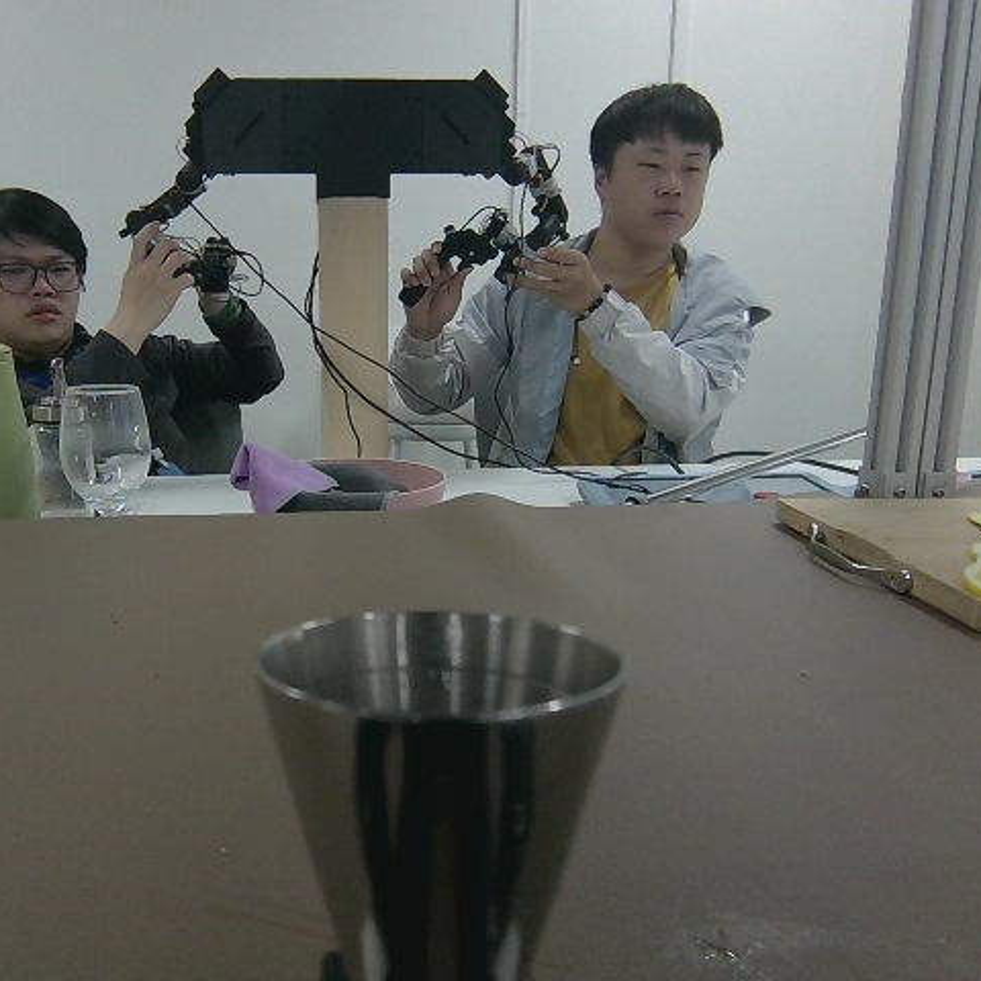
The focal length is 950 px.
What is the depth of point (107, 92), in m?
2.44
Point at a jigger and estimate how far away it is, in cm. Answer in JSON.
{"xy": [438, 785], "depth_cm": 14.6}
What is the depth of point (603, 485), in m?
1.17
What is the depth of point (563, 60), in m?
2.52
